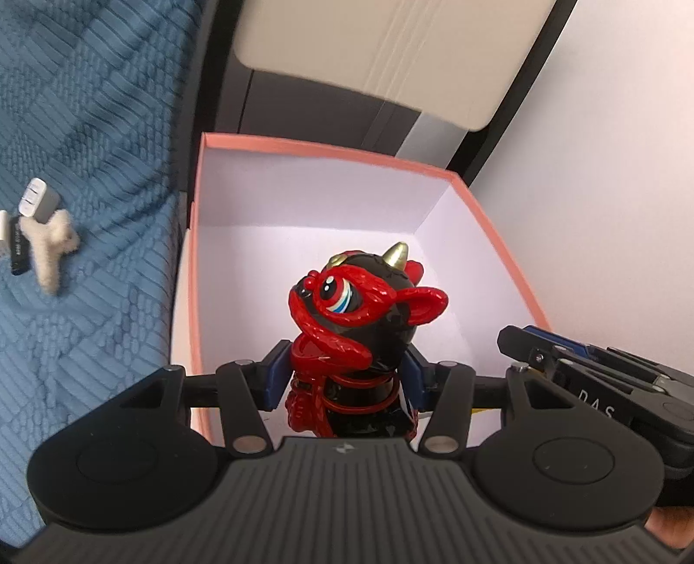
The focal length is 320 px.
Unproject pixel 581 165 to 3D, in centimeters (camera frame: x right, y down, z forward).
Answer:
(32.4, -15.3, 35.9)

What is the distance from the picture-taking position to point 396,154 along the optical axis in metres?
0.841

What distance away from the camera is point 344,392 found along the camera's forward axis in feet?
0.403

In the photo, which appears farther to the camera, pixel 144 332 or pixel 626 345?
pixel 626 345

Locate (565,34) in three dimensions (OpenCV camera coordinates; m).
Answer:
(0.344, -0.383, 0.327)

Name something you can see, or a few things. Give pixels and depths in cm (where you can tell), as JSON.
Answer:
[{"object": "open pink box", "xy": [329, 149], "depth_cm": 32.3}, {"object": "blue textured blanket", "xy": [87, 129], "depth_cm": 22.2}, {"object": "silver block", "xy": [39, 200]}]

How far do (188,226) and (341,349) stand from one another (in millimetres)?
299

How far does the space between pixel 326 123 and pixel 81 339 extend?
2.415 feet

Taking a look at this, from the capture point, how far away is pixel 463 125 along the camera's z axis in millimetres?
341

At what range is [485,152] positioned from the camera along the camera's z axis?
14.59 inches

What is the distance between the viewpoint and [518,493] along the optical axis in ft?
0.141

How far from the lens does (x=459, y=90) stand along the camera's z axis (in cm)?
30.2

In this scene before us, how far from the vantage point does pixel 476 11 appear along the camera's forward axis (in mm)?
227

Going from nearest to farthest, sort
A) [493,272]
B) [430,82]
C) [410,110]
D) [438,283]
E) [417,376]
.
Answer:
[417,376] < [430,82] < [493,272] < [438,283] < [410,110]

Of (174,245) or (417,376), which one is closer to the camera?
(417,376)

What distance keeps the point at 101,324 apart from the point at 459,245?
1.331 feet

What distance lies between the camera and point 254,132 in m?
0.743

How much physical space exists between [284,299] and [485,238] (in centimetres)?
23.6
